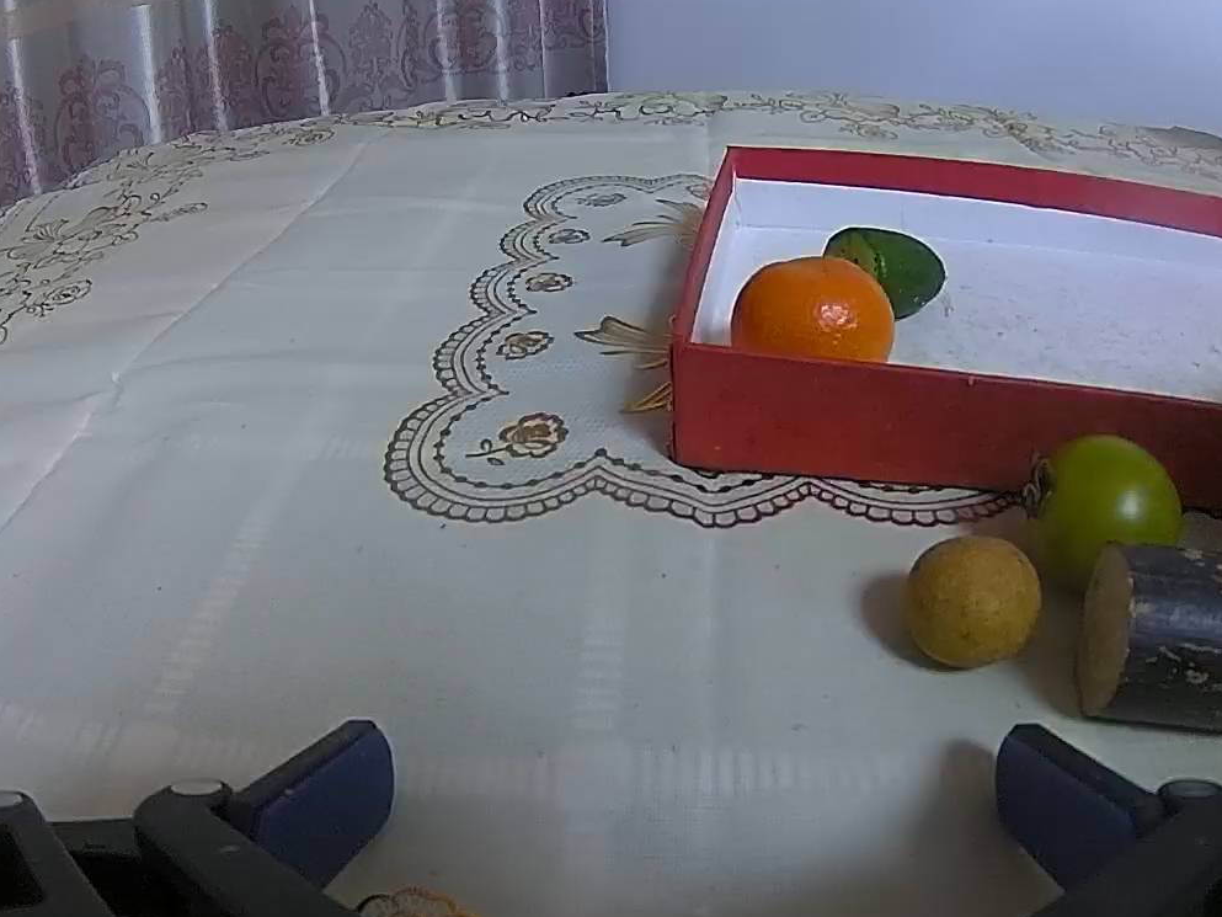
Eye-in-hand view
In pixel coordinates where y counts downward from the top row, which of the yellow fruit @ column 971, row 590 or the small orange @ column 815, row 307 has the larger y value? Answer: the yellow fruit
Were the wrist camera rolled upside down about its lens axis, would the green fruit @ column 1102, row 490 show up to the right or left of the small orange @ column 815, row 307? Answer: left
Is it untrue that the green fruit @ column 1102, row 490 is not left of the small orange @ column 815, row 307? Answer: no
